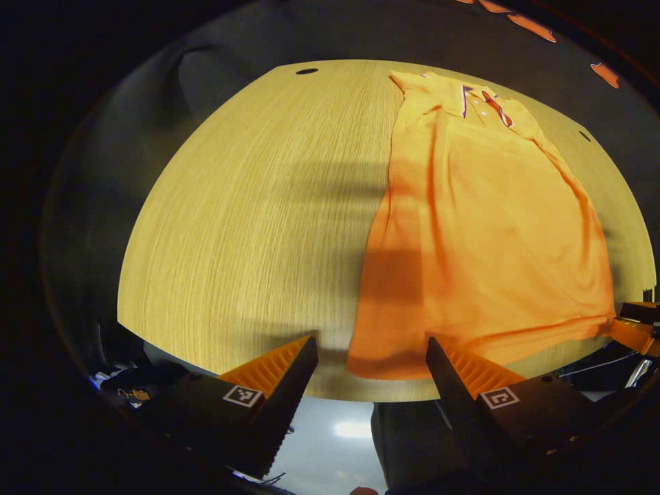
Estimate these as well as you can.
1. Not the pixel distance, the real one: how far is point (219, 323) from the orange shirt at (482, 234)? Tell me briefly.
It comes to 10.4 inches.
2. Not the pixel distance, the real one: how far is point (480, 249) from the wooden desk at (241, 206)? Tell me briefly.
It comes to 9.4 inches.
3. Not the pixel distance, the real one: how far is point (249, 235) from point (293, 141)? Tell me briefly.
It comes to 5.5 inches.
